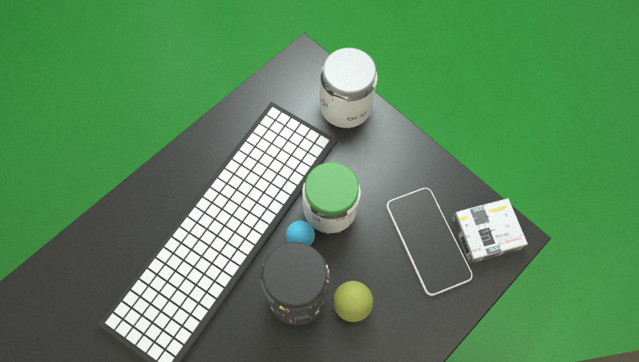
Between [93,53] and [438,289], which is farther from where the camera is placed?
[93,53]

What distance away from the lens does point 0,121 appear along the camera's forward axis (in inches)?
70.83

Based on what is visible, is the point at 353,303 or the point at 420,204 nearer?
the point at 353,303

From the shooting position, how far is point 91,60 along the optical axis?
1.889 m

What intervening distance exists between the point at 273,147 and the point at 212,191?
0.387ft

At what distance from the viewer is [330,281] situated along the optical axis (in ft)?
2.733

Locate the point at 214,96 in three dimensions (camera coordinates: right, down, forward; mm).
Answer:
(-346, -276, 1842)

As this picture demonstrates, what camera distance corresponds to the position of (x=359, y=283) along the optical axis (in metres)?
0.787

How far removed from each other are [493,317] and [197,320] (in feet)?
3.440

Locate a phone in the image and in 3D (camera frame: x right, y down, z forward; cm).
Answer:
[429,241], at (16.6, 9.2, 85.0)

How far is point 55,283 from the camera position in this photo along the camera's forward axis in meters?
0.827

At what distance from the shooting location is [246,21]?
77.08 inches

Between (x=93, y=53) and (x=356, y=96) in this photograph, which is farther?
(x=93, y=53)

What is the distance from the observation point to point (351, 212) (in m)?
0.791

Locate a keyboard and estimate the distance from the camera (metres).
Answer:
(217, 238), 0.838 metres

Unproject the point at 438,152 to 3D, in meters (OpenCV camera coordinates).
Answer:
(0.194, -0.046, 0.915)

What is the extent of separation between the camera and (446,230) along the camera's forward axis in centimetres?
85.7

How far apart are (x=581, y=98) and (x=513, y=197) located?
0.446 m

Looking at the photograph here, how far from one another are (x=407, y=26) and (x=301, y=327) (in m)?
1.413
